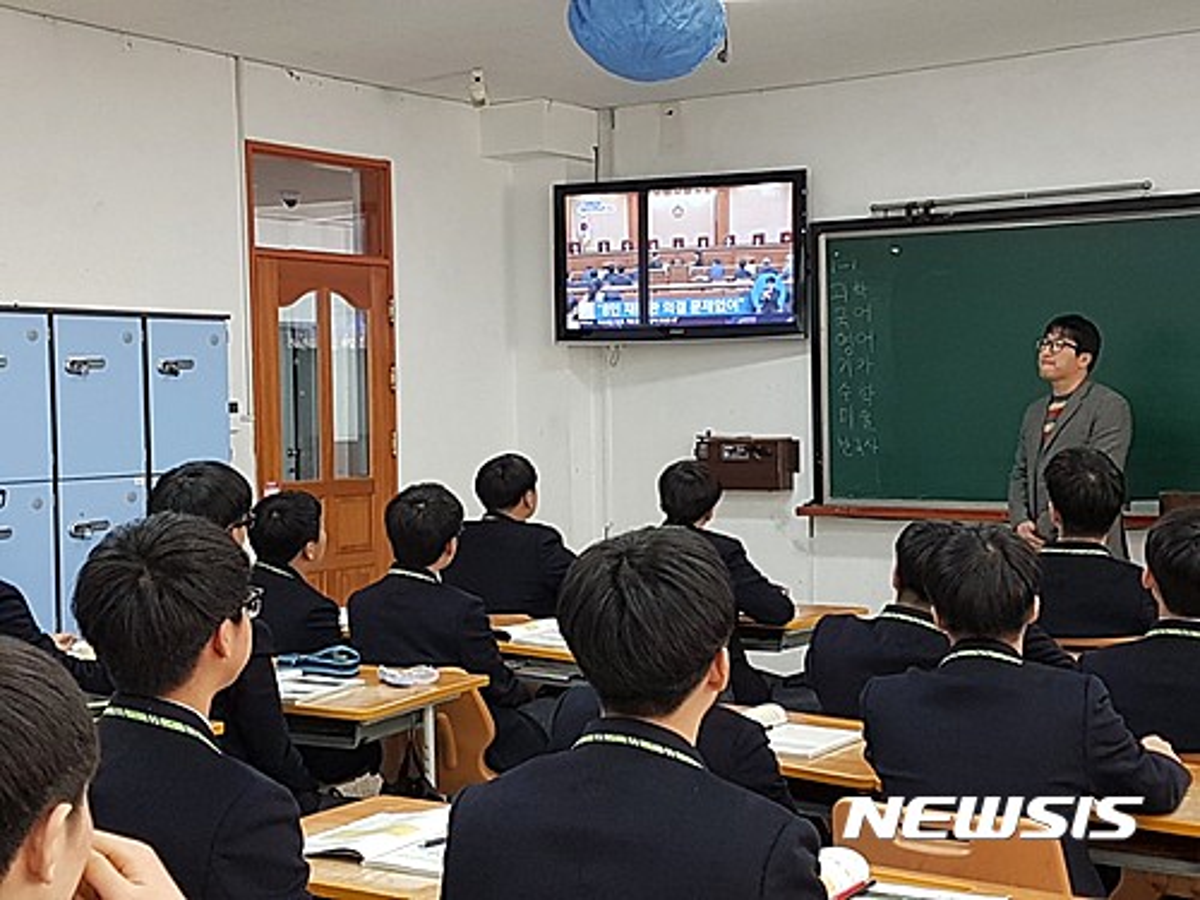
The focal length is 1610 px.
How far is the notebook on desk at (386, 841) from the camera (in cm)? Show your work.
Edges: (306, 838), (444, 853)
Real size ≈ 24.4 cm
Apparent size = √((444 − 306)² + (853 − 838)²) = 139 px
Depth = focal length × real size / apparent size = 1610 × 24.4 / 139 = 282.6 cm
